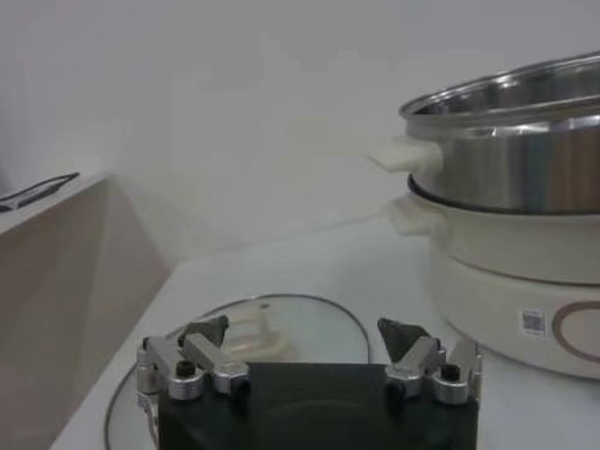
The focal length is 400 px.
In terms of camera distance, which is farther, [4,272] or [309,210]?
[4,272]

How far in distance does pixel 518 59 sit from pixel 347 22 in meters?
0.280

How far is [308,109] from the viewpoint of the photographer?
687 millimetres

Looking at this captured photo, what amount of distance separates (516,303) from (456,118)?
15.6 centimetres

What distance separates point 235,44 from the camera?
2.152 feet

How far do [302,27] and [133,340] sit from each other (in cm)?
54.0

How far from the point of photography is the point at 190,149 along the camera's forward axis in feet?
2.353

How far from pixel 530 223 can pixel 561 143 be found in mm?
59

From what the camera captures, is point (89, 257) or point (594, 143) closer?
point (594, 143)

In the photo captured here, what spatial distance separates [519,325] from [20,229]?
86.1 centimetres

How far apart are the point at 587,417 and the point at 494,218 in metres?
0.161

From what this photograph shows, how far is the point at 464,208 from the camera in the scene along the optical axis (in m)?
0.320

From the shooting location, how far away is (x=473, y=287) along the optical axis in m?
0.355

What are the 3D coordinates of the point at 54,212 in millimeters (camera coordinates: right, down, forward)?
(-477, -25, 764)

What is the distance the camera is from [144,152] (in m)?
0.722

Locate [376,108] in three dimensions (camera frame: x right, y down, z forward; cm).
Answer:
(13.0, -19.7, 68.2)

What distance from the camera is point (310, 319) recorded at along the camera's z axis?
492 millimetres

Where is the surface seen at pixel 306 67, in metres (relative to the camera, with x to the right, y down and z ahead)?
(0.010, -0.259, 0.664)

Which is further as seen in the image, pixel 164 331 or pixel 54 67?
pixel 54 67

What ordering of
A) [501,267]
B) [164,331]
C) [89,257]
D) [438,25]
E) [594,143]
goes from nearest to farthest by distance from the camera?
[594,143] < [501,267] < [164,331] < [438,25] < [89,257]

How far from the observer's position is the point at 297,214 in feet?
2.466

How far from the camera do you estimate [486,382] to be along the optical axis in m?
0.347

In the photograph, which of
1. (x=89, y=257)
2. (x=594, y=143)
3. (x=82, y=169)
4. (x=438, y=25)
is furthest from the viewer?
(x=89, y=257)
